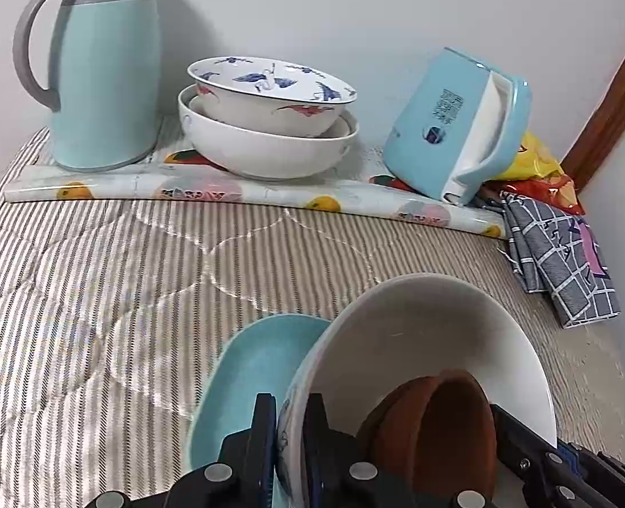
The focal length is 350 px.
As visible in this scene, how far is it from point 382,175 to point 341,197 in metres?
0.131

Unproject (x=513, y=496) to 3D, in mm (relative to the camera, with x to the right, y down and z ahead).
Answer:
(87, 95, 102)

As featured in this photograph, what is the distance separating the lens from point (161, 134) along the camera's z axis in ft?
1.287

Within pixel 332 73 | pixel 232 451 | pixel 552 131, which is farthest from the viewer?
pixel 552 131

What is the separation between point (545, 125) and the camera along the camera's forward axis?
22.03 inches

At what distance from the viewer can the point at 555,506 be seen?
0.226 ft

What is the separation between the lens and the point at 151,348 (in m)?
0.215

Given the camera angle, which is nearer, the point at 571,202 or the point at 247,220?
the point at 247,220

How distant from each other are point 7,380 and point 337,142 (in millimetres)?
336

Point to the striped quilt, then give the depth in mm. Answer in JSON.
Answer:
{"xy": [77, 318], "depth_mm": 211}

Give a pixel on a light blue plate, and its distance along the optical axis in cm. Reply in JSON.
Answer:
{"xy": [254, 369], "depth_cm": 20.9}

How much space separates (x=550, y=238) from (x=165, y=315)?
49.0 centimetres

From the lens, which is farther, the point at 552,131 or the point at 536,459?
the point at 552,131

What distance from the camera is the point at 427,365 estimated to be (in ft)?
0.478

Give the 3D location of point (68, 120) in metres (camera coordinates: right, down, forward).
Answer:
(-0.231, -0.145, 0.266)

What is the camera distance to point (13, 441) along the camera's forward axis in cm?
13.6

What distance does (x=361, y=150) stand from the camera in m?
0.494

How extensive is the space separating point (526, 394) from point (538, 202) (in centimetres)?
40.9

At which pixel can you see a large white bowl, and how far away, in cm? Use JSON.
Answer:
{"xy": [430, 335], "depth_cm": 14.1}

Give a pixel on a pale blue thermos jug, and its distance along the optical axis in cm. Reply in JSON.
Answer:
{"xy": [100, 67], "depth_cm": 24.4}

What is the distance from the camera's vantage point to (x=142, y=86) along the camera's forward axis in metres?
0.294

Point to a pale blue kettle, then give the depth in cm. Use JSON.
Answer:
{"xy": [459, 124], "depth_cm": 37.7}
